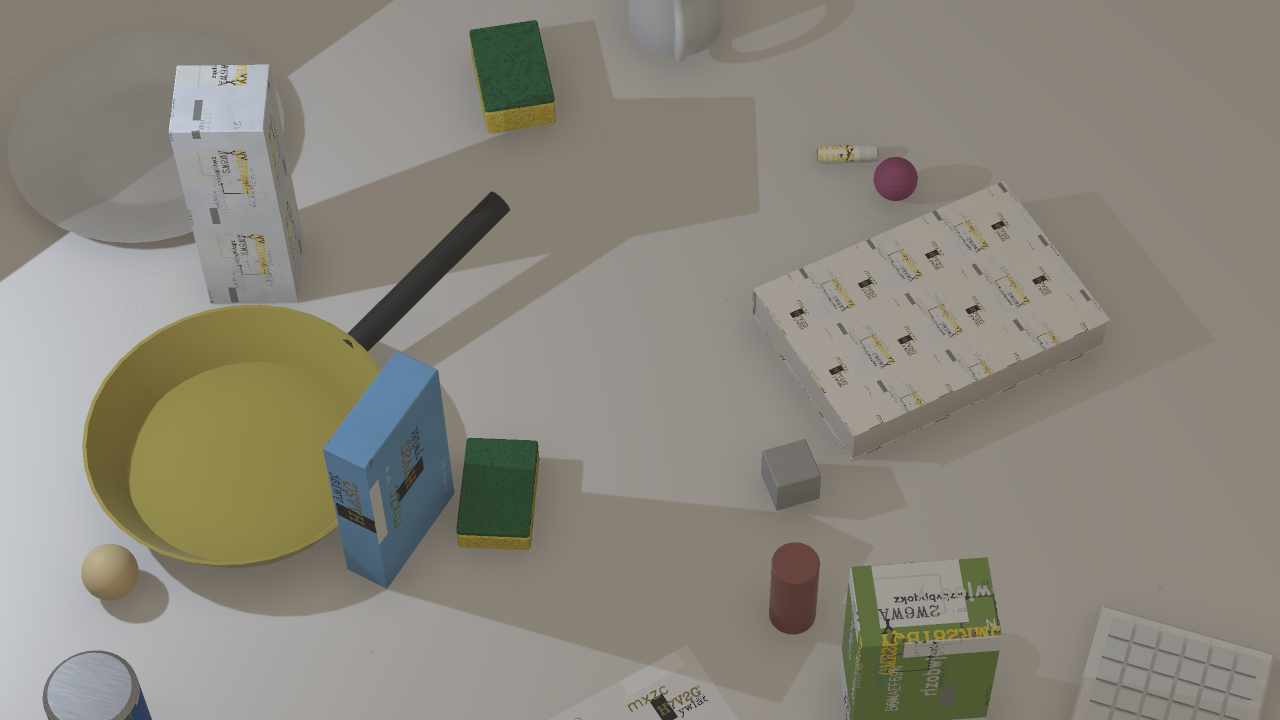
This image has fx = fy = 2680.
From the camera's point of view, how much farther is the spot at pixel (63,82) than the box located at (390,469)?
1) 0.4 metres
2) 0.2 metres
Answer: 1)
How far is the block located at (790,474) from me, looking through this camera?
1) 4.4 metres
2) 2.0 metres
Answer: 2)
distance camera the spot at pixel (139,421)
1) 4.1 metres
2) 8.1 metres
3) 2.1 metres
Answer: 3)
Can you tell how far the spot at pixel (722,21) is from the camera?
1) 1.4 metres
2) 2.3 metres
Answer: 2)
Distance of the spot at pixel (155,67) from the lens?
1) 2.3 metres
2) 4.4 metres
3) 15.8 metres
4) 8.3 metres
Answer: 1)
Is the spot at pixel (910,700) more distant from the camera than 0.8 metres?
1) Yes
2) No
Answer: 1)
